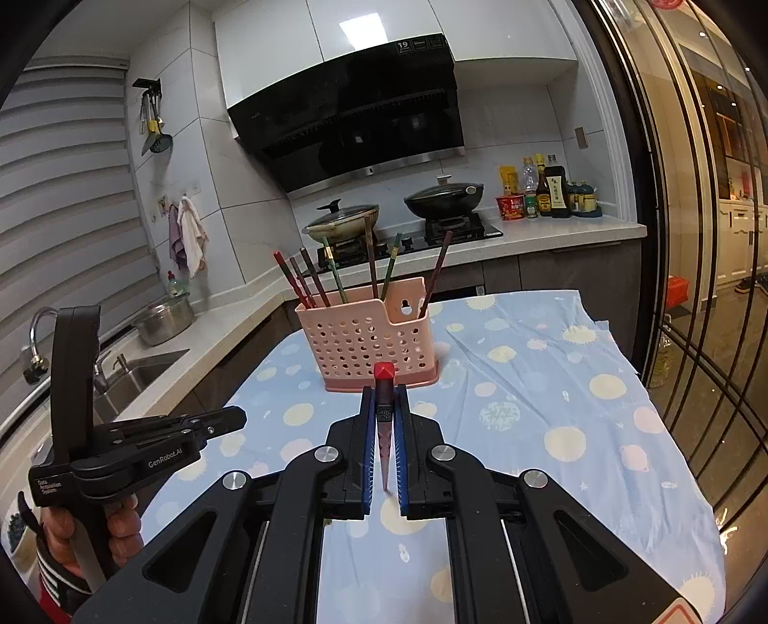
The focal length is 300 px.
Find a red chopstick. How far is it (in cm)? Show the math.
Position in the image: (449, 234)
Edges: (420, 318), (450, 230)
Size in pixels = √((450 - 420)² + (318 - 230)²) = 93 px
True size ≈ 12.9 cm
Distance from the camera = focal length × true size / size in pixels = 300 × 12.9 / 93 = 41.6 cm
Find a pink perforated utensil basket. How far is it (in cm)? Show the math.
Position in the image: (350, 336)
Edges: (358, 287), (372, 373)
Size in pixels = √((372 - 358)² + (373 - 287)²) = 87 px
True size ≈ 13.1 cm
Distance from the camera = focal length × true size / size in pixels = 300 × 13.1 / 87 = 45.2 cm
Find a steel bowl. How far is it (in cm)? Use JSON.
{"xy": [169, 317], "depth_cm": 84.9}
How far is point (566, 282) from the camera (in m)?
0.84
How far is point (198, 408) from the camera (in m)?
0.57
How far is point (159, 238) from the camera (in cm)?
97.5
